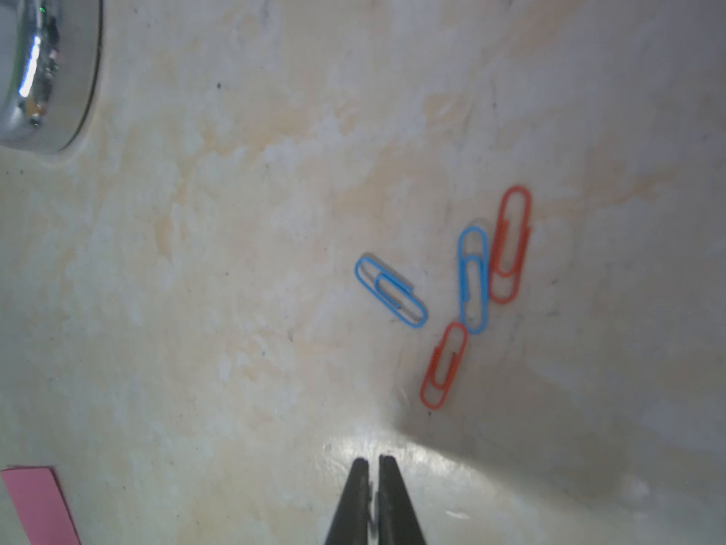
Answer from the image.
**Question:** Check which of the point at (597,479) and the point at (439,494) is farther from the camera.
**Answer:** the point at (439,494)

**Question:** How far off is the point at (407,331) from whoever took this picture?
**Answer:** 3.8 inches

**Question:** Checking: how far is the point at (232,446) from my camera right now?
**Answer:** 5.9 inches

